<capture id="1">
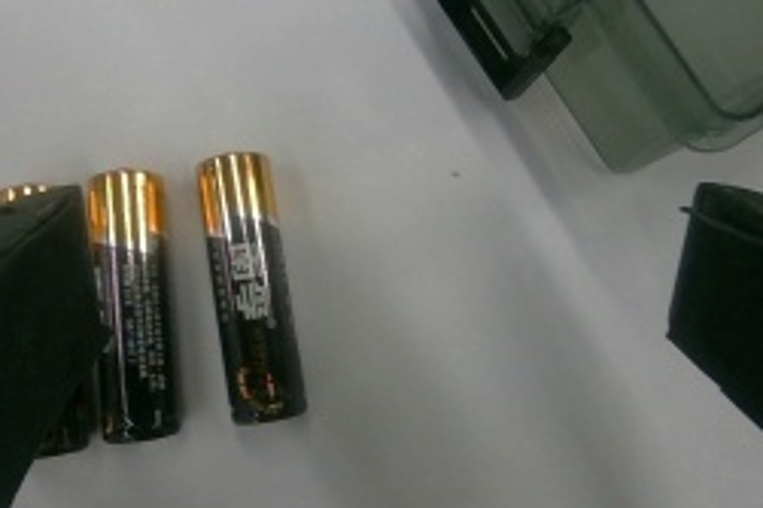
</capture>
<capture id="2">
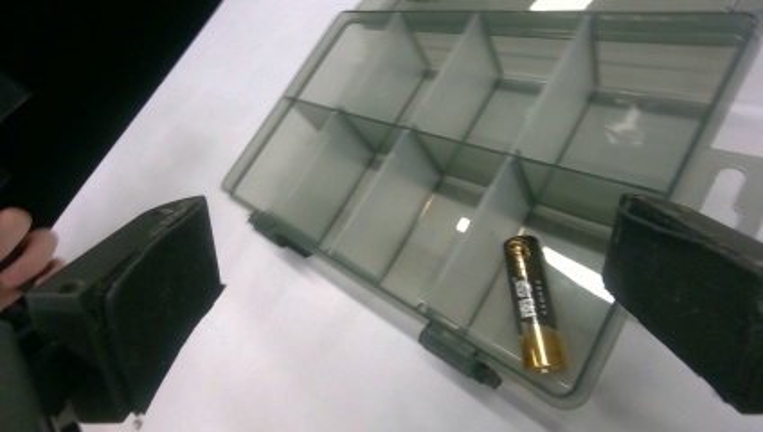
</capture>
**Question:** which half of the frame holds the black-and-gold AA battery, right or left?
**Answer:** right

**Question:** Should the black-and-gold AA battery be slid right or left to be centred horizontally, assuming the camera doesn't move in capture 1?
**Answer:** right

